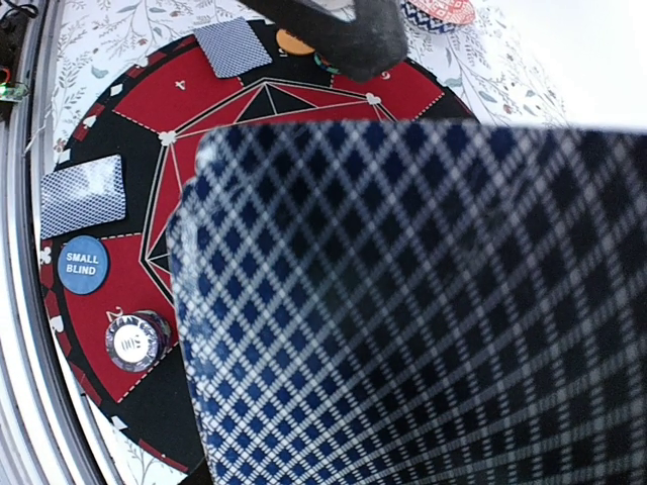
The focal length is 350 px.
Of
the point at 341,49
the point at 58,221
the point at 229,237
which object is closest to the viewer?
the point at 229,237

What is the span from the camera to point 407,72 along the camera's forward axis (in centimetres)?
36.2

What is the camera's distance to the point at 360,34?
72 millimetres

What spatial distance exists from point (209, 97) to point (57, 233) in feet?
0.612

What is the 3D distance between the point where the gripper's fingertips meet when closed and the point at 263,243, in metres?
0.075

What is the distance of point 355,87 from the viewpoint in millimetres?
337

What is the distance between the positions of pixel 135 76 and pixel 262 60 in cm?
13.2

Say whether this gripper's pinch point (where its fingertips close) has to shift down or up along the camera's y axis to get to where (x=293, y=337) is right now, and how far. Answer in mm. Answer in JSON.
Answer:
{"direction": "up", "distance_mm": 40}

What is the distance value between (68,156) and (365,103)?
0.976 ft

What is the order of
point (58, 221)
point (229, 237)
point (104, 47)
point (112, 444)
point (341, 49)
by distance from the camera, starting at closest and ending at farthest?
point (229, 237)
point (341, 49)
point (112, 444)
point (58, 221)
point (104, 47)

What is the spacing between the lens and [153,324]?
0.215 m

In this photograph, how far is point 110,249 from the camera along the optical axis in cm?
24.3

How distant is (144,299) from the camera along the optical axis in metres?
0.241

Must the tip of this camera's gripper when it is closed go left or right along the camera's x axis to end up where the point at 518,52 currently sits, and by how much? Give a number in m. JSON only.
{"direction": "right", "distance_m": 0.317}

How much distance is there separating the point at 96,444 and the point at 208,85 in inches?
13.34

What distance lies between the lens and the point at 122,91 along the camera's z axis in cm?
27.7

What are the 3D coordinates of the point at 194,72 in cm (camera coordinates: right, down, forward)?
(-13.1, -16.8, 30.0)

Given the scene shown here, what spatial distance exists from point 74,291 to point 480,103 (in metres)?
0.479

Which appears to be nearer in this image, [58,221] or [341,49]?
[341,49]

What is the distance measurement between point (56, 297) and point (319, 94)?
30.8 cm

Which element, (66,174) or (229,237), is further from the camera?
(66,174)

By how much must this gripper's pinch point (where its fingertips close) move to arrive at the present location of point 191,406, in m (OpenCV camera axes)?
(-0.103, 0.074, 0.136)

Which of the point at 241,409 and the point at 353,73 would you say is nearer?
the point at 241,409

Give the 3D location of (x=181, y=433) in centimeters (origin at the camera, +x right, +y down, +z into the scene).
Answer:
(-11.1, 14.9, 22.1)

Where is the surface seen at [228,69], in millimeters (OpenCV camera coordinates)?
(-96, -171, 305)

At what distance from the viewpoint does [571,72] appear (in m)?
0.415

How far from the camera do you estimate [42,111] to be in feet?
0.833
